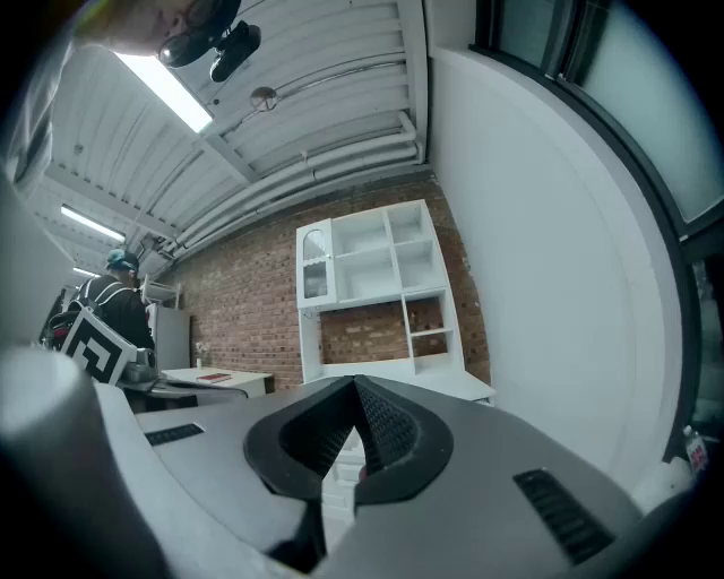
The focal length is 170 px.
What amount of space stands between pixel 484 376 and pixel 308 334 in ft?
4.415

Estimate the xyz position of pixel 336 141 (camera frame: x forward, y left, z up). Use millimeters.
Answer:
(1385, 246, 1506)

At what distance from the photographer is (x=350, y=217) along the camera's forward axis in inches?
47.04

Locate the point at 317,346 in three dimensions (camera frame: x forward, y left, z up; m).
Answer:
(1.236, 0.330, -0.415)

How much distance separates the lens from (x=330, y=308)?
4.066 ft

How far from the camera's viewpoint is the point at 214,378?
1013mm

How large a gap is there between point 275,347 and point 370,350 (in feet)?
2.836

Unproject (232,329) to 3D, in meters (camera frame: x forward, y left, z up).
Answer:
(1.572, 1.388, -0.411)

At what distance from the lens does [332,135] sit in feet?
4.301

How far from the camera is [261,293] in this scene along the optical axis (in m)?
1.562

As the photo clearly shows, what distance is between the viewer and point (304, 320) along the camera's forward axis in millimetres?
1137

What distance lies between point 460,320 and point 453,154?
49.01 inches

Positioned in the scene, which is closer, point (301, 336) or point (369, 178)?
point (301, 336)

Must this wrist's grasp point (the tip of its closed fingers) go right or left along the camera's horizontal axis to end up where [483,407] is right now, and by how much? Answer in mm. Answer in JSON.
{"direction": "right", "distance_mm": 61}

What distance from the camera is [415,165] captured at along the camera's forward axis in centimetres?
150.8

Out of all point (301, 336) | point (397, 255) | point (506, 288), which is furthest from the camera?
point (397, 255)

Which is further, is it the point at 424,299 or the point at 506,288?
the point at 424,299

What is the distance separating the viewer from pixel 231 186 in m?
1.518

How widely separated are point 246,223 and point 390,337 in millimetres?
2140

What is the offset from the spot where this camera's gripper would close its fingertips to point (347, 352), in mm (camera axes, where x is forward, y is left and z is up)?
(1183, 96, -421)

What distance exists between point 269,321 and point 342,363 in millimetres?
787

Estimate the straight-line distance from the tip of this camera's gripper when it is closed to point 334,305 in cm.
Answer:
105.9

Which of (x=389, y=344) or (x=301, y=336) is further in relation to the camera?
(x=389, y=344)

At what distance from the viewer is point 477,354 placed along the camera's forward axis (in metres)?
1.089

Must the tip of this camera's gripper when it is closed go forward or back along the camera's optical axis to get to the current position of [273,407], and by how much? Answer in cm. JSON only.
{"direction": "back", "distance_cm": 4.1}

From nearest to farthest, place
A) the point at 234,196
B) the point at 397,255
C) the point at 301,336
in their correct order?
the point at 301,336, the point at 397,255, the point at 234,196

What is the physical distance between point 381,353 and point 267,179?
1.836 meters
